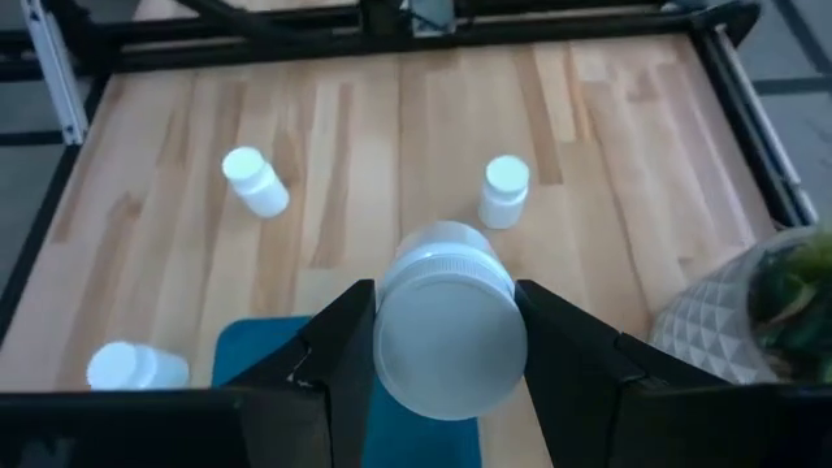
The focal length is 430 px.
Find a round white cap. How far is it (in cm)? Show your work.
Pixel: (449, 345)
Opposite edges: (450, 255), (450, 419)
Size in pixels = 419 - 255 = 164 px
Actual size: about 3.8 cm
Depth = focal length * actual size / size in pixels = 430 * 3.8 / 164 = 10.0 cm
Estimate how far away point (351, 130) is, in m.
0.479
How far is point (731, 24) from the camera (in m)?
0.486
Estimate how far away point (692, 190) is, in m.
0.417
